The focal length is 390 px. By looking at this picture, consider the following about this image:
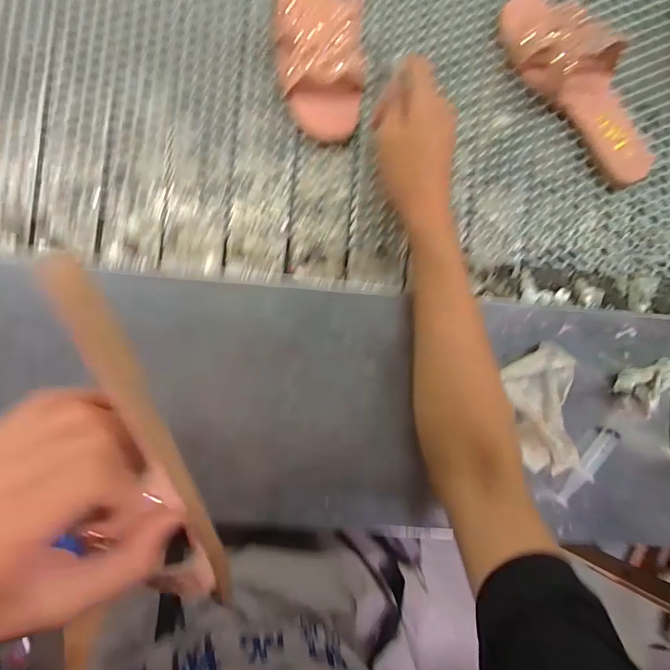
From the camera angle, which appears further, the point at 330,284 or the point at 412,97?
the point at 330,284

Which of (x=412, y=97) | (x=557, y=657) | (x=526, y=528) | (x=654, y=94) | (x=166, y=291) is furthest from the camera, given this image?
(x=654, y=94)

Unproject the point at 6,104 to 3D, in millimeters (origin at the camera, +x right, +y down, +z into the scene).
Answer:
(-343, -239, 404)

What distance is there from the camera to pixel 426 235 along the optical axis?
0.353 meters

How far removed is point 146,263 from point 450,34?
423 millimetres

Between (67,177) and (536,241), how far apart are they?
1.684 ft

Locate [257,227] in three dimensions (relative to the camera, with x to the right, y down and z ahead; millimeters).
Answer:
(-85, -115, 424)

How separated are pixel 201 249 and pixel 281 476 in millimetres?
252

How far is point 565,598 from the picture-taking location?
23.8cm

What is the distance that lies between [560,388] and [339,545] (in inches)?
11.95

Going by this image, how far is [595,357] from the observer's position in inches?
16.62

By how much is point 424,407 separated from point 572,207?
304 millimetres

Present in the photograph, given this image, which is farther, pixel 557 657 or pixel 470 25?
pixel 470 25

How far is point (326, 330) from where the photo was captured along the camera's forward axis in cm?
39.7

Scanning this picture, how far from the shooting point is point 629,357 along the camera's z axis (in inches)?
16.80

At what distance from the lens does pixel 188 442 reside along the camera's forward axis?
39.3cm

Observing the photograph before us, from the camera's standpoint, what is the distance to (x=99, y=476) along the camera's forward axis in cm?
17.5

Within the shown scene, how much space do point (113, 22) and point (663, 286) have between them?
67.3cm

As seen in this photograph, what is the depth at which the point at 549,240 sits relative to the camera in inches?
18.09

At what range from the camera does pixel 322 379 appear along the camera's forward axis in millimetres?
400

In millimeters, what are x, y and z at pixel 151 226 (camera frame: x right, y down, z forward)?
(-194, -114, 411)

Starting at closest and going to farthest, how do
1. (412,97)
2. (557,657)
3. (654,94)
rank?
(557,657)
(412,97)
(654,94)

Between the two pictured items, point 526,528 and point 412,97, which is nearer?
point 526,528
